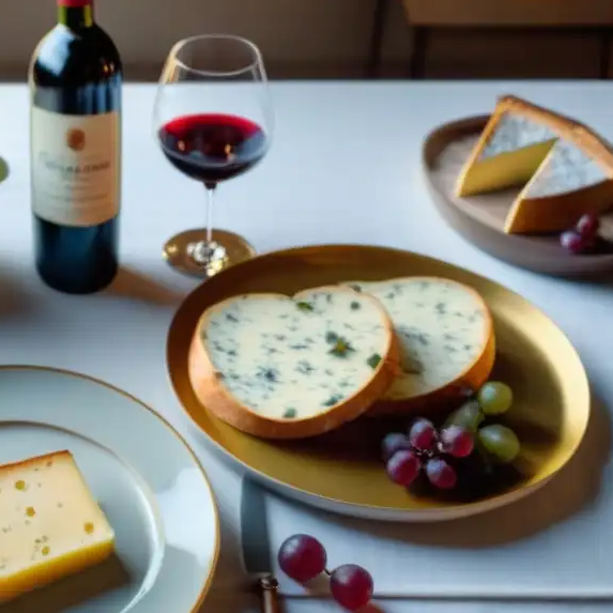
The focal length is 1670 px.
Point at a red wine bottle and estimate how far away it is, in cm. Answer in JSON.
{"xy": [76, 133], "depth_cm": 123.0}
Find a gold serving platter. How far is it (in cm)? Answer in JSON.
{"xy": [357, 443], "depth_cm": 119.2}
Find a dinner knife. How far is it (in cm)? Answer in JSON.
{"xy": [267, 597], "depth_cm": 107.4}
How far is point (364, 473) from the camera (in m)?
1.16
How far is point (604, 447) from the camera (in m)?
1.20
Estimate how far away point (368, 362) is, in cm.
121.1
